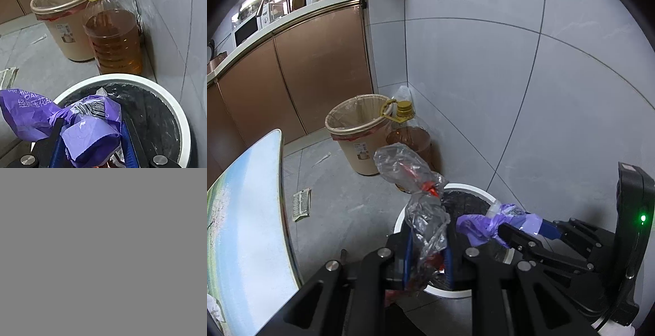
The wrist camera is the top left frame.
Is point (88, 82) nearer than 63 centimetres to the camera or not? Yes
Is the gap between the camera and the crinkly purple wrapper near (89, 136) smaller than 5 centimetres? No
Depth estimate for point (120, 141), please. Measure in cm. 10.1 centimetres
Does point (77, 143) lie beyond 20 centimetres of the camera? No
